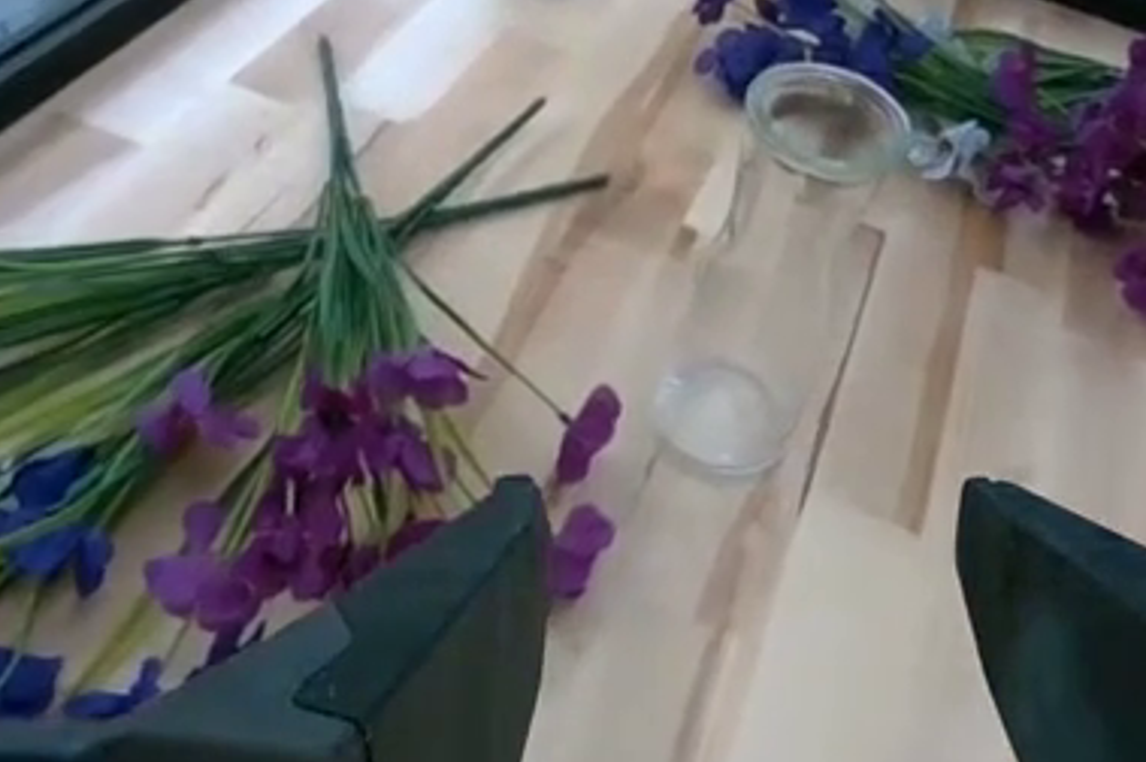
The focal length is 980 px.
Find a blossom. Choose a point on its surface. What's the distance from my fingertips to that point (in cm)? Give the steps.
Where the fingertips would meet: at (761, 519), depth ≈ 11.0 cm
Blossom: at (591, 427), depth ≈ 33.6 cm
Forward = object depth - fingertip depth = 33.6 - 11.0 = 22.6 cm
Right of the fingertips ≈ -3.7 cm
Down from the fingertips ≈ 0.8 cm
Total distance = √(forward² + right² + down²) = √(22.6² + (-3.7)² + 0.8²) = 22.9 cm
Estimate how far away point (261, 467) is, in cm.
28.8
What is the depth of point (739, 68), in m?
0.49
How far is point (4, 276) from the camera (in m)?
0.34
